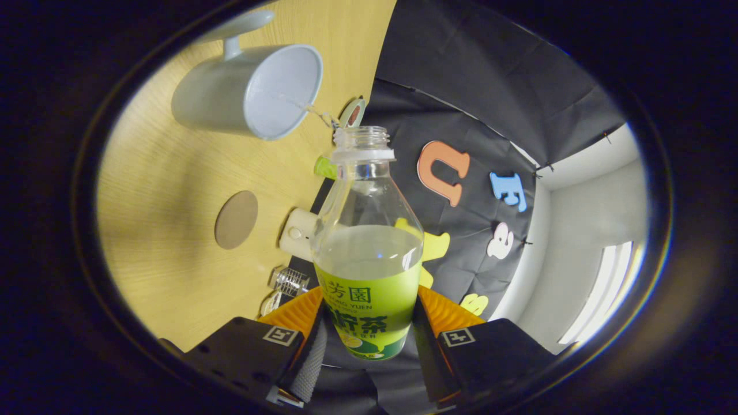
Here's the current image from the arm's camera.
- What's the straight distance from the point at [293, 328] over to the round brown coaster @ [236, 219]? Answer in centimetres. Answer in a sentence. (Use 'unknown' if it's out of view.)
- In the real scene, the point at [293, 328] and the round brown coaster @ [236, 219] are separated by 25.5 cm, point to point.
